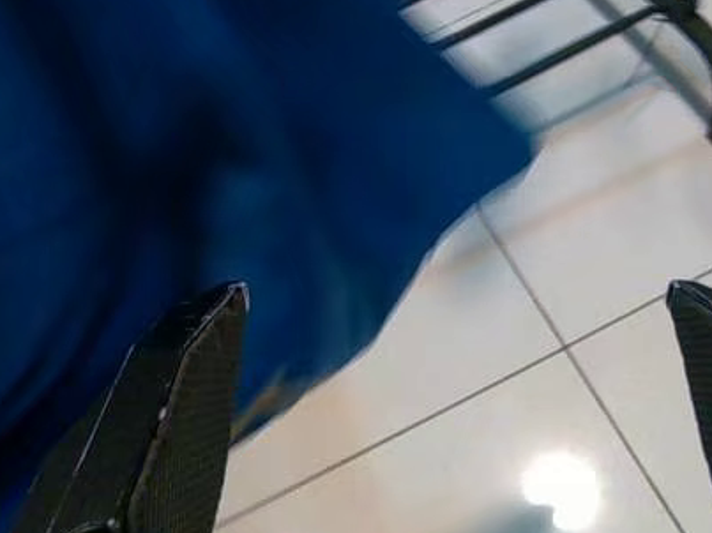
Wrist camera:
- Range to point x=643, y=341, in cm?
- about 79.2 cm
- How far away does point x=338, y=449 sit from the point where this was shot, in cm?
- about 83.3 cm
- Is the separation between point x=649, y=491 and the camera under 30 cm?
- no
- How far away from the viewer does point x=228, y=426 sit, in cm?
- about 10.4 cm
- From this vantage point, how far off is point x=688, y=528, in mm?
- about 700 mm
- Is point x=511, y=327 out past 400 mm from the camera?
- yes
